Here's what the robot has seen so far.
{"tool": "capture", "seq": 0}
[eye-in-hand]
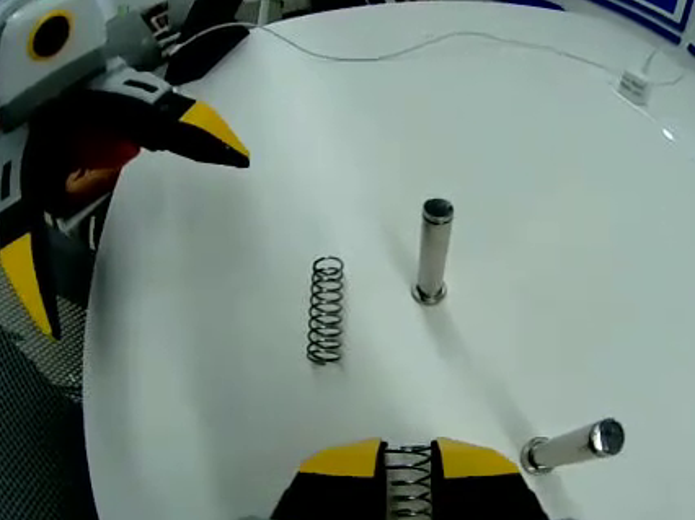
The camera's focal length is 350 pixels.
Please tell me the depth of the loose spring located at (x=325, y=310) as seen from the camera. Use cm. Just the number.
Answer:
16.4
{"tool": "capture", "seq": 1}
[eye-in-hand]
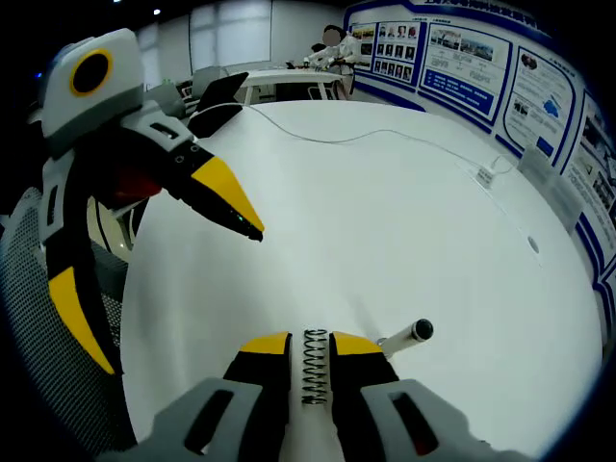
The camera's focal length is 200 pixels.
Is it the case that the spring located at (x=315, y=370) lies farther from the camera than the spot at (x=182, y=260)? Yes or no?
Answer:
no
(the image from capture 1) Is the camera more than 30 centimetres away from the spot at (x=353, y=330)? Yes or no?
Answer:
no
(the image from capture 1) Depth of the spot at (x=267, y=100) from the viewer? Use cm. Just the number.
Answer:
321.4
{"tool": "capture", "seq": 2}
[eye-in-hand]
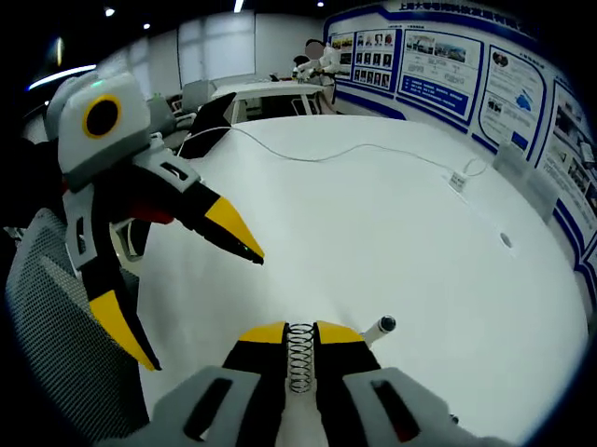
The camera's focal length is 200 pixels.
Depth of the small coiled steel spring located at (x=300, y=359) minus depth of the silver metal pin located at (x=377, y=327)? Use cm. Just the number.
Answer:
2.8
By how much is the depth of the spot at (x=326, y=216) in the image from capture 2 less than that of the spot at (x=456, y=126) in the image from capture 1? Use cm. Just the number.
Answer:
39.9
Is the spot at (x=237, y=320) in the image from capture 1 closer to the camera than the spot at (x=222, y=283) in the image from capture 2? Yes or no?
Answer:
yes
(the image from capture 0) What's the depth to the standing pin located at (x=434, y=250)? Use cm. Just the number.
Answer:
12.8
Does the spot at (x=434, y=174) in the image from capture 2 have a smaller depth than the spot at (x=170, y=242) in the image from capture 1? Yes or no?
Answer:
no
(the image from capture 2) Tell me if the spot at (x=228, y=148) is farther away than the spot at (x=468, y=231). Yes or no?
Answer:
yes
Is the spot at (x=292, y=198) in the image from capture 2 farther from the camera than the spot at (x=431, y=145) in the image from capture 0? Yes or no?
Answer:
yes
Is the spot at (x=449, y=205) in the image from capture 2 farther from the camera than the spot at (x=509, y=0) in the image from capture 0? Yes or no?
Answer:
no
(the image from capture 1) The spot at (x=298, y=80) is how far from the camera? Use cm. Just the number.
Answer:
149.7
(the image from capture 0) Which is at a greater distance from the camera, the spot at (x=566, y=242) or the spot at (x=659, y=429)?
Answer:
spot at (x=566, y=242)
